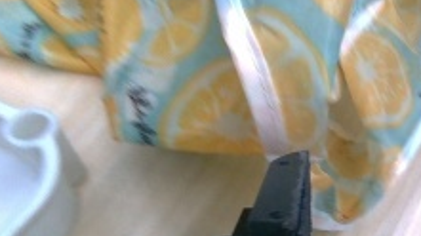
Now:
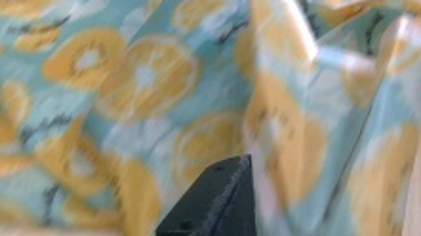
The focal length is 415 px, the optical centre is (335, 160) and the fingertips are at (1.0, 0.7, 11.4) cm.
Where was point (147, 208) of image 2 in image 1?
[131, 31]
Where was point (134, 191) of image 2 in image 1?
[118, 11]
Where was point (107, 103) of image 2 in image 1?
out of view
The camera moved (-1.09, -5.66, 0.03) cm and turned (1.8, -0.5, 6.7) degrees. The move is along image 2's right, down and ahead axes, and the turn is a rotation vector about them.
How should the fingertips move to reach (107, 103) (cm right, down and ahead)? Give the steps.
Same point in image 1: out of view, so can't triangulate
Depth ≈ 20.2 cm
Right of the camera = (x - centre x) * depth / focal length = (107 - 335) * 20.2 / 415 = -11.1 cm
Down from the camera = (y - centre y) * depth / focal length = (103 - 160) * 20.2 / 415 = -2.8 cm
From the fingertips = (right, down, depth) - fingertips = (-11.1, -2.8, 20.2) - (1.0, 0.7, 11.4) = (-12.1, -3.5, 8.8) cm
Between the fingers? no
